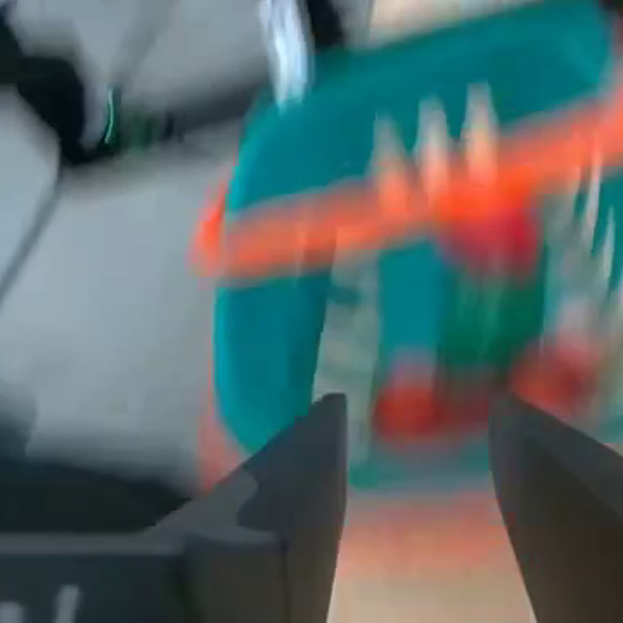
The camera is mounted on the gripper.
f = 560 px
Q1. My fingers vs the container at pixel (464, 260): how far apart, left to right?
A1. right by 31 millimeters

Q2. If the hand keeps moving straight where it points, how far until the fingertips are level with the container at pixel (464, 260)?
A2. 156 millimeters

